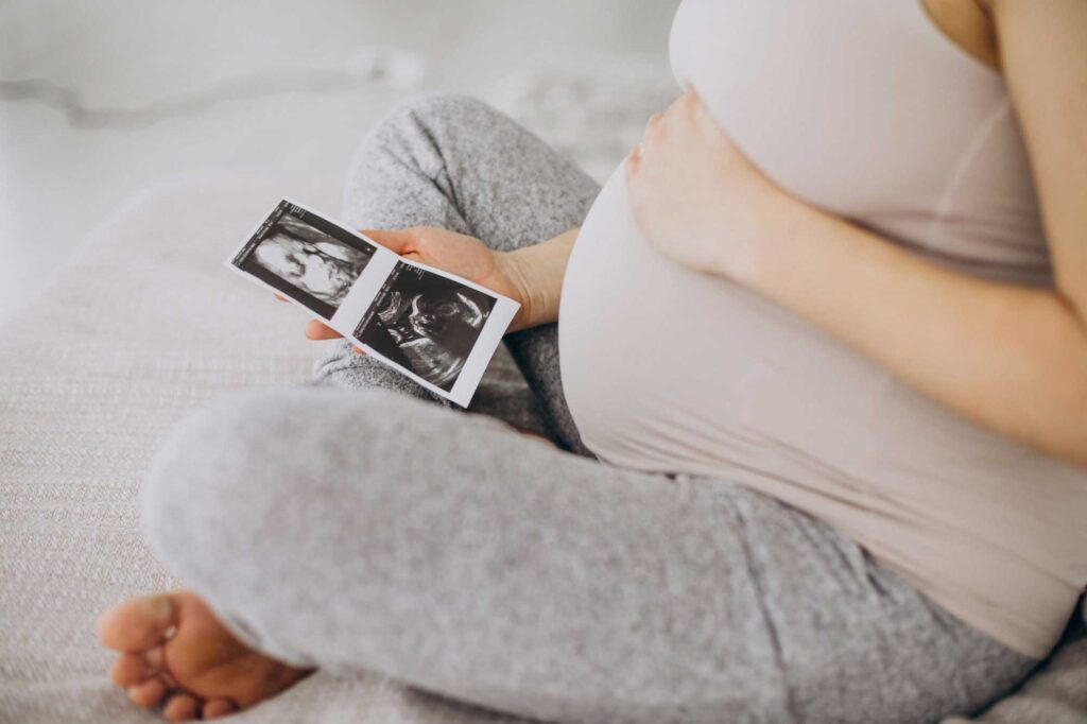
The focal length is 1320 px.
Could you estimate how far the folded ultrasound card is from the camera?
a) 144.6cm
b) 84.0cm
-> b) 84.0cm
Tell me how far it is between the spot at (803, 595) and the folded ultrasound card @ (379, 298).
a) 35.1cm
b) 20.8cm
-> a) 35.1cm
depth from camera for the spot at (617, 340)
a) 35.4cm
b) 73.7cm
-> b) 73.7cm
